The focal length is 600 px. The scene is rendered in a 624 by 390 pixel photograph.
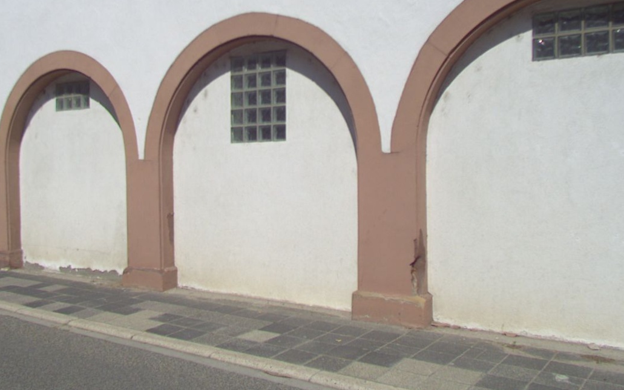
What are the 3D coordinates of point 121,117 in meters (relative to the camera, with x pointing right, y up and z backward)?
(-2.54, 1.00, -7.78)

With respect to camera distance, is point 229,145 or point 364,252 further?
point 229,145

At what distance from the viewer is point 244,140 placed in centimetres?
715

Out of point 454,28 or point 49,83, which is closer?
point 454,28

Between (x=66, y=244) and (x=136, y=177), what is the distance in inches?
77.2

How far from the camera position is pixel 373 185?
20.0 ft

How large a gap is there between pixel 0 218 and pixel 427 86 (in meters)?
7.08

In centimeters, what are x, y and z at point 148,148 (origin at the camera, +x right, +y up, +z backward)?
(-210, 59, -757)

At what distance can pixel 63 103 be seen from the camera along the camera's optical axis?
8.74m

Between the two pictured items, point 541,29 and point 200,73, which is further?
point 200,73

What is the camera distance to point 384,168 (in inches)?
237

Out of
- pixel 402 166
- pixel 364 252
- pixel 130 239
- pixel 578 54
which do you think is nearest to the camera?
pixel 578 54

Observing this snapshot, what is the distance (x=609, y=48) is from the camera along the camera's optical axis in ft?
17.3

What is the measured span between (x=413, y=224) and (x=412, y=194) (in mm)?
276

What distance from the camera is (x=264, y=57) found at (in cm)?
703

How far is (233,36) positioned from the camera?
22.5 ft

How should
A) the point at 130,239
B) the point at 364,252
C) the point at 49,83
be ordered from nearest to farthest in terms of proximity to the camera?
1. the point at 364,252
2. the point at 130,239
3. the point at 49,83

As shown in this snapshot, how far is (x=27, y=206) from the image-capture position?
923 cm

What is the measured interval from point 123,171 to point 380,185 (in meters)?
3.85

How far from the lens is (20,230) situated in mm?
9345

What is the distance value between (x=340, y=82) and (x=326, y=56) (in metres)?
0.34

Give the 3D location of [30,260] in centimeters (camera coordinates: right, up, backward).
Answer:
(-445, -101, -921)

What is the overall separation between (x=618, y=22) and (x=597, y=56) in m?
0.29
